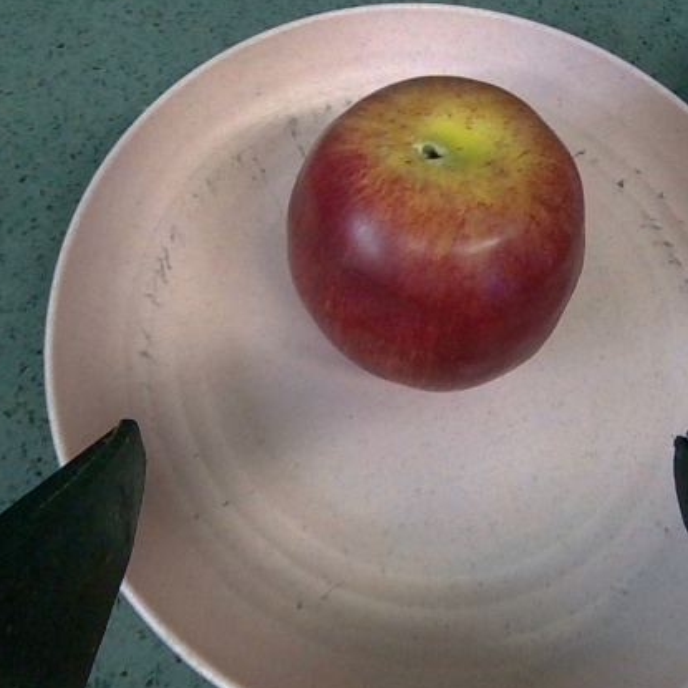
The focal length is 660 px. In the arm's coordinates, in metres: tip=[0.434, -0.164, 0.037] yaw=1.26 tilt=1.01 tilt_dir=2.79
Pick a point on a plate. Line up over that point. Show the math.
Plate: pixel (353, 532)
Going straight down, the gripper lands at: (344, 541)
Gap right in the picture ≈ 0.002 m
Gap up in the picture ≈ 0.003 m
Picture right, in the arm's axes = (cos(yaw), sin(yaw)) = (cos(1.26), sin(1.26)) = (0.306, 0.952)
Picture up, in the arm's axes = (-sin(yaw), cos(yaw)) = (-0.952, 0.306)
Move = gap right × picture right + gap up × picture up = 0.002 × (0.306, 0.952) + 0.003 × (-0.952, 0.306) = (-0.002, 0.003) m
New position = tip + move = (0.434, -0.164) + (-0.002, 0.003) = (0.432, -0.161) m
Distance to move = √((-0.002)² + 0.003²) = 0.004 m
Lined up already (within 0.02 m)? 0.004 < 0.02, so yes
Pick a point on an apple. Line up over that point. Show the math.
Apple: pixel (435, 218)
Going straight down, the gripper lands at: (344, 541)
Gap right in the picture ≈ 0.012 m
Gap up in the picture ≈ 0.057 m
Picture right, in the arm's axes = (cos(yaw), sin(yaw)) = (cos(1.26), sin(1.26)) = (0.306, 0.952)
Picture up, in the arm's axes = (-sin(yaw), cos(yaw)) = (-0.952, 0.306)
Move = gap right × picture right + gap up × picture up = 0.012 × (0.306, 0.952) + 0.057 × (-0.952, 0.306) = (-0.051, 0.029) m
New position = tip + move = (0.434, -0.164) + (-0.051, 0.029) = (0.383, -0.135) m
Distance to move = √((-0.051)² + 0.029²) = 0.059 m
Lined up already (within 0.02 m)? 0.059 ≥ 0.02, so no
